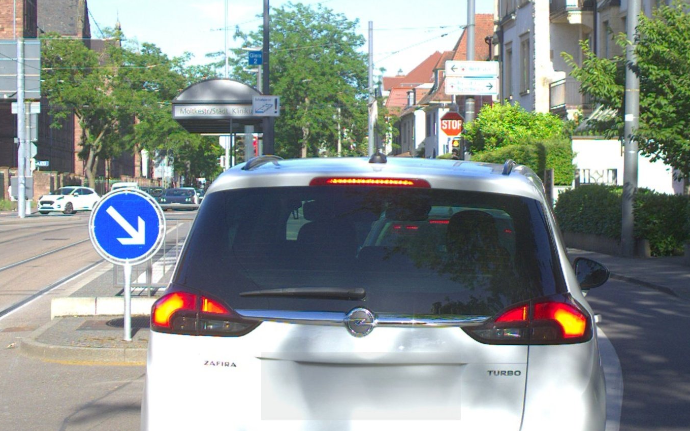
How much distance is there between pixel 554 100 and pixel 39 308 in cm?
4799

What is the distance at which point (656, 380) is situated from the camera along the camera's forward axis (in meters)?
14.1

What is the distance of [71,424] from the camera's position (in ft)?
36.3

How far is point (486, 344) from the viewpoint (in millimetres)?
6248

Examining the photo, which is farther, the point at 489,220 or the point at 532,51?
the point at 532,51

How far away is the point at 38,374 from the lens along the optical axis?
46.5ft

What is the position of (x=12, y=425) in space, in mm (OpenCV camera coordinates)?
(-2113, 1326, 11080)

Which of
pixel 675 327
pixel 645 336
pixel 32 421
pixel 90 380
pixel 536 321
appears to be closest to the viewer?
pixel 536 321

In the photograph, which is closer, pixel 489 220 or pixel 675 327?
pixel 489 220

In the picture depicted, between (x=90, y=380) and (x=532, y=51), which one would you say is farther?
(x=532, y=51)

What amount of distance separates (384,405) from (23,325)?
12.7m

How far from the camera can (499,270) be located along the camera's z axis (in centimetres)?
627

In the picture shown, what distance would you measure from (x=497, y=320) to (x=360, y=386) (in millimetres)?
581

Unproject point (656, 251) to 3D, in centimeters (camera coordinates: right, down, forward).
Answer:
(617, 71, 3455)

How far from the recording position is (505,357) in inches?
244

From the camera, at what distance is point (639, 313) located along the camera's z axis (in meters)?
20.9

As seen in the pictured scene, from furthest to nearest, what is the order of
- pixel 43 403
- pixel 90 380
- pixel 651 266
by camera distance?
pixel 651 266 > pixel 90 380 > pixel 43 403

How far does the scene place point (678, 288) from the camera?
25.8 metres

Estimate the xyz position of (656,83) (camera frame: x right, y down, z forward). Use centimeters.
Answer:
(632, -267, 3535)

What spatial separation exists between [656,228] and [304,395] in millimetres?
28828

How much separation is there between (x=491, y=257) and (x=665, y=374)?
8.52 meters

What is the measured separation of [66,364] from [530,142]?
43.3 metres

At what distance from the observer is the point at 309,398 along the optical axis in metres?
6.38
